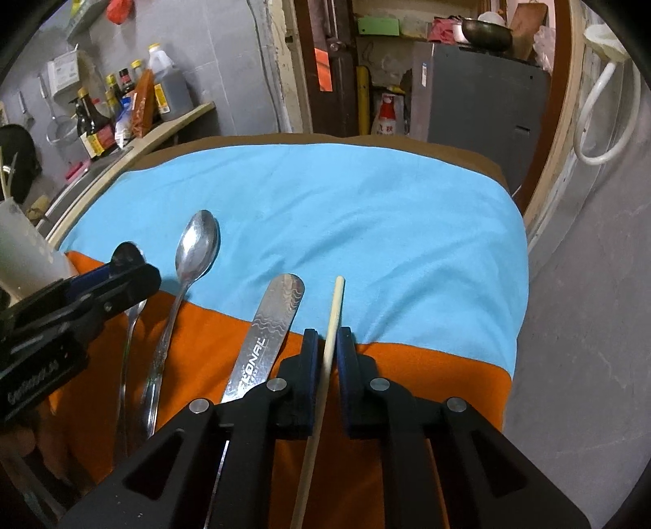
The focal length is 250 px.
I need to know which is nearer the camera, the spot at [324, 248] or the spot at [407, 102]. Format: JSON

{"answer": "spot at [324, 248]"}

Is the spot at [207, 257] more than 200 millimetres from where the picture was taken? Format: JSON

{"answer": false}

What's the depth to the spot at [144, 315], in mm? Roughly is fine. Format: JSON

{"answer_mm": 142}

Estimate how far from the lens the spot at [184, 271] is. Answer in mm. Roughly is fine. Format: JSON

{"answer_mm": 154}

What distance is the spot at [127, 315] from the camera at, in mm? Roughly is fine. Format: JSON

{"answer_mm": 140}

